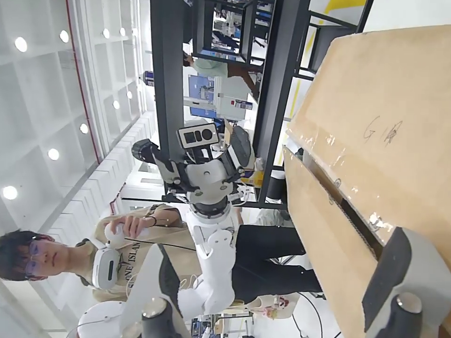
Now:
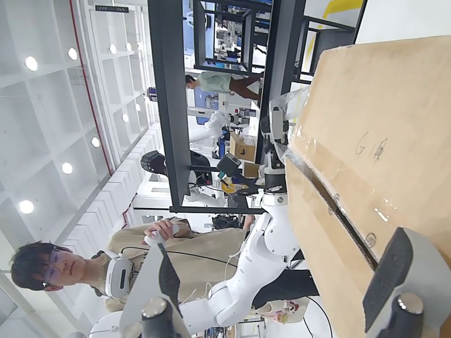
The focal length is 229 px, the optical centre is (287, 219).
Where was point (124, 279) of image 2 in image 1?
[112, 270]
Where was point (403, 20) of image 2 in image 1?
[412, 17]
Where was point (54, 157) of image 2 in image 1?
[41, 143]
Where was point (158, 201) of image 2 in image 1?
[147, 192]
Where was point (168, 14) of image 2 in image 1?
out of view
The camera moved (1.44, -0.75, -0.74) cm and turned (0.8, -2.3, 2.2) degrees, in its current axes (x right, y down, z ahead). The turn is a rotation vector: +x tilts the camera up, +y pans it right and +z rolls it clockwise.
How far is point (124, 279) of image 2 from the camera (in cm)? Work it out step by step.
In image 1: (112, 270)
Lens distortion: small
With the camera's turn undone = (112, 270) rotated by (-0.8, 2.3, -2.2) degrees = (128, 278)
Disparity in x = 128 − 124 = 4 px, too small to triangulate
Depth ≈ 90.9 cm
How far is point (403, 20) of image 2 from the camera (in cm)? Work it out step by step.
In image 1: (412, 17)
Lens distortion: too large to triangulate
Depth ≈ 33.5 cm
